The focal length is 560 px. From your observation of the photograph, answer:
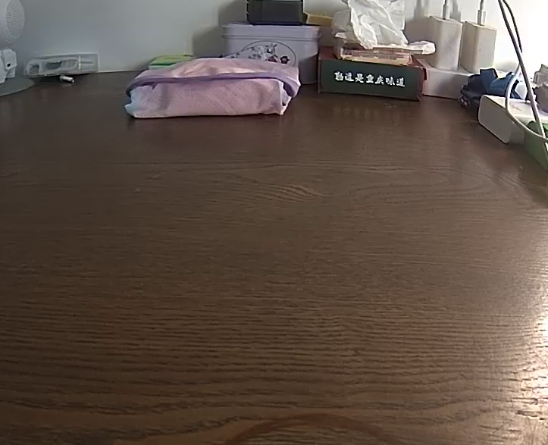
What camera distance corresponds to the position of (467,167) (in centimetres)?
39.0

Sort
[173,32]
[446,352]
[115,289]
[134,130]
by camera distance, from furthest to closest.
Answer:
[173,32] → [134,130] → [115,289] → [446,352]

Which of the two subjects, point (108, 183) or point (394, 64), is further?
point (394, 64)

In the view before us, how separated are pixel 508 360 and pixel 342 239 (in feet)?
0.351

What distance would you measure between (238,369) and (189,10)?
0.559 meters

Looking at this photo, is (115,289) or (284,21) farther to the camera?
(284,21)

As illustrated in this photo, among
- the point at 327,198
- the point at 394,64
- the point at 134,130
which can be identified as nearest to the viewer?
the point at 327,198

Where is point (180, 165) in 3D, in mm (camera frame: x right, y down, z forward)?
(-61, -39, 370)

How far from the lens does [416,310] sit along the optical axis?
0.231m

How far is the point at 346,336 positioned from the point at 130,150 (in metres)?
0.247

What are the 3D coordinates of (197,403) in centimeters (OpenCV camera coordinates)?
(-2.5, 5.9, 17.8)

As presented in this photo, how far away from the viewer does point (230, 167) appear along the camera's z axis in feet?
1.208

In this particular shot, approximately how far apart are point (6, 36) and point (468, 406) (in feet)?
2.038

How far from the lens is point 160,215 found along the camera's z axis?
303 millimetres

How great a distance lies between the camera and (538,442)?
0.165m

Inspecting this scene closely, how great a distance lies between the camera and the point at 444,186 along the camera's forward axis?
13.94 inches

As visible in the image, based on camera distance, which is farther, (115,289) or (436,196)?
(436,196)

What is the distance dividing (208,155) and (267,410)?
243 millimetres

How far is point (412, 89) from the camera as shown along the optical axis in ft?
1.821

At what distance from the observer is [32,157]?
15.59 inches

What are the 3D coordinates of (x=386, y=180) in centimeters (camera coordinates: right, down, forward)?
(7.1, -2.8, 35.6)

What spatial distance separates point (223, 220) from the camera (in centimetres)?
29.8

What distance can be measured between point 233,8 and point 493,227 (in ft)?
1.502
